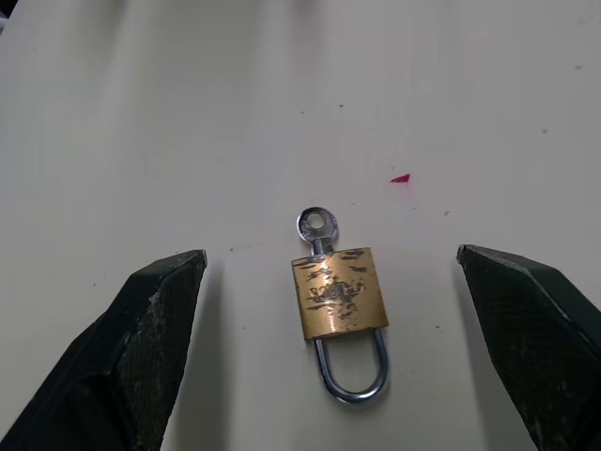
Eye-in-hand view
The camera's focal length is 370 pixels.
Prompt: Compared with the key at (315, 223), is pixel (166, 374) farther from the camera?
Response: No.

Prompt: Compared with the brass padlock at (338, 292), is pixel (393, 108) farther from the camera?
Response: Yes.

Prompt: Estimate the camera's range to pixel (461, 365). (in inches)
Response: Measured from the camera, pixel (461, 365) is 4.0 in away.

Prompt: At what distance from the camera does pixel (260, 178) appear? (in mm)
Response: From the viewpoint of this photo, pixel (260, 178) is 127 mm away.

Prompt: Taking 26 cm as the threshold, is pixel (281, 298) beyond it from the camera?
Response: No.

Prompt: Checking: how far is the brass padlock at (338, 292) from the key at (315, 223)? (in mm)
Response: The estimated distance from the key at (315, 223) to the brass padlock at (338, 292) is 26 mm.

